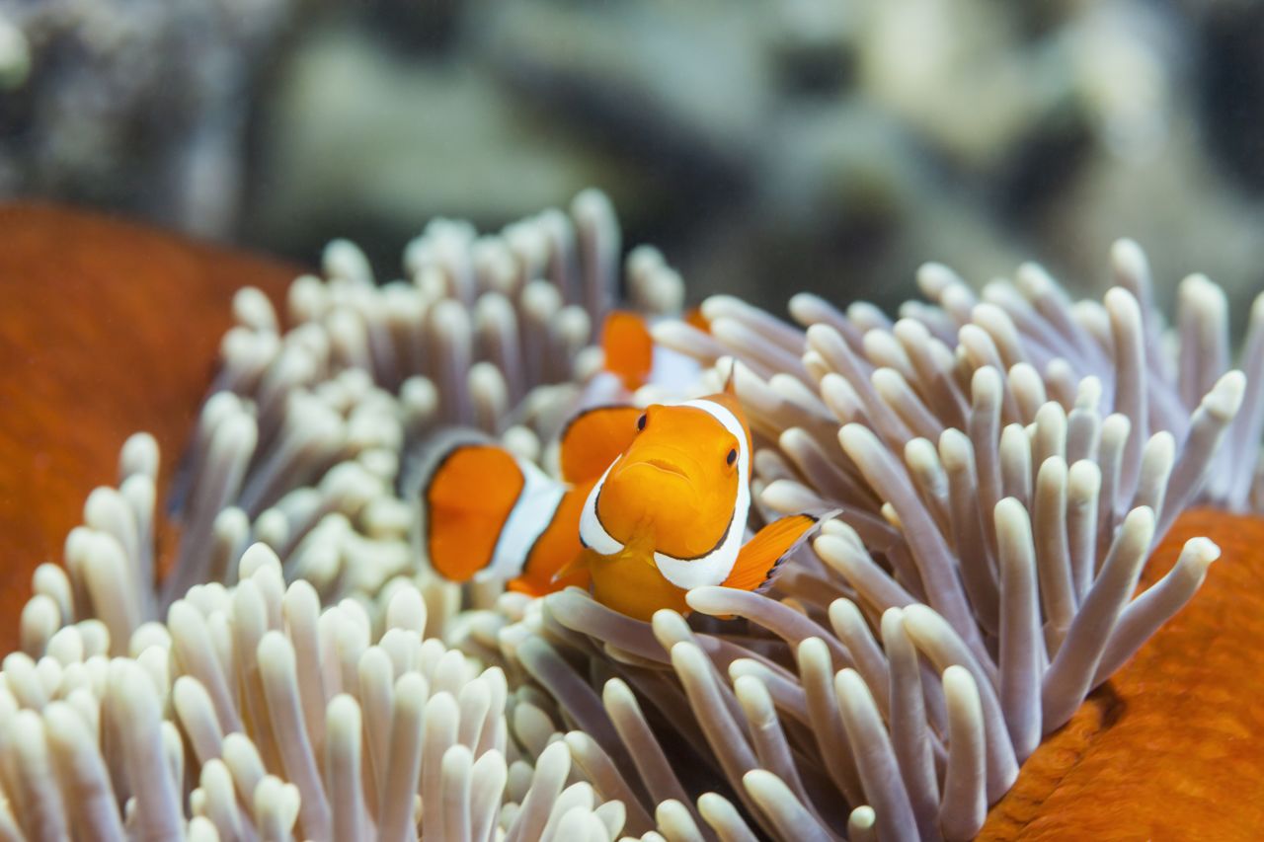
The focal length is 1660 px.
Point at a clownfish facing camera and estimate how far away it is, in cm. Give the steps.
Position in the image: (613, 511)
Opposite edges: (424, 518), (814, 518)
Apparent span = 814 - 424 = 390 px
Real span ≈ 5.8 cm
Distance from the camera = focal length * real span / apparent span = 1660 * 5.8 / 390 = 24.7 cm
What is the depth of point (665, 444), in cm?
23.1
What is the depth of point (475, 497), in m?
0.289
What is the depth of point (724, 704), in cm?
24.6
